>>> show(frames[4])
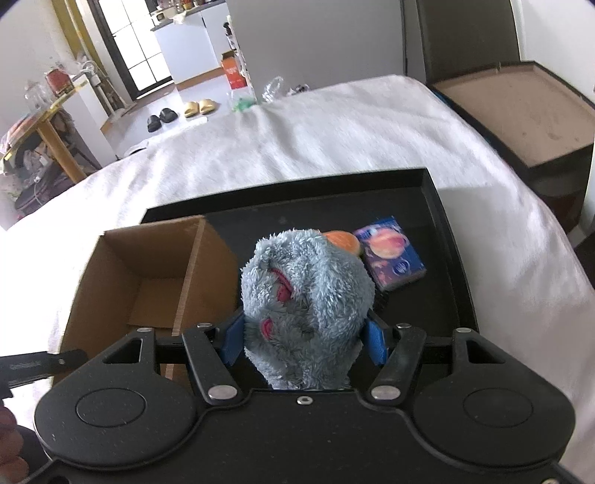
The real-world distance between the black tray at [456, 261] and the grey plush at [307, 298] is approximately 181 millimetres.
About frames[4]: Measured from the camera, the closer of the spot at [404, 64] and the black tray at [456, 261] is the black tray at [456, 261].
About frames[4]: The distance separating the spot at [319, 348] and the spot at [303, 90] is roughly 1424 millimetres.
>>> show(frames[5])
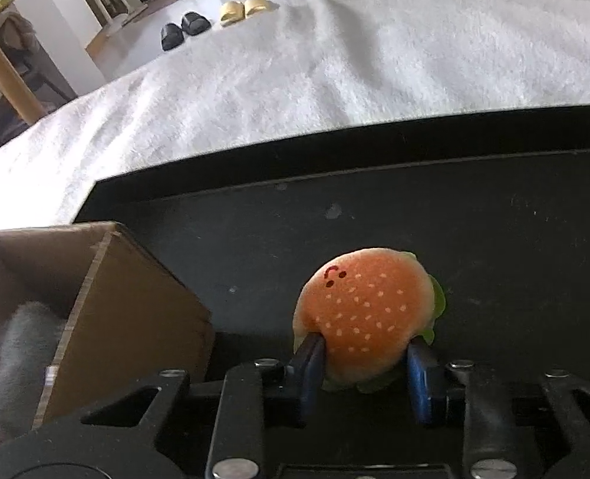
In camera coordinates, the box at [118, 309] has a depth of 161 millimetres.
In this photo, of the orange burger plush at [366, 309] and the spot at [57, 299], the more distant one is the spot at [57, 299].
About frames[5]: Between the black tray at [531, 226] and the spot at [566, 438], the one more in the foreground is the spot at [566, 438].
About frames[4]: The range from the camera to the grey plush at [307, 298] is 115 millimetres.
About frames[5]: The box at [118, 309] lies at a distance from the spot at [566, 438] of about 155 millimetres.
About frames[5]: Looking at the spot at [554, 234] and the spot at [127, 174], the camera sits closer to the spot at [554, 234].
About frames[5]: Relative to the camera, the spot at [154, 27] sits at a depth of 2209 millimetres.
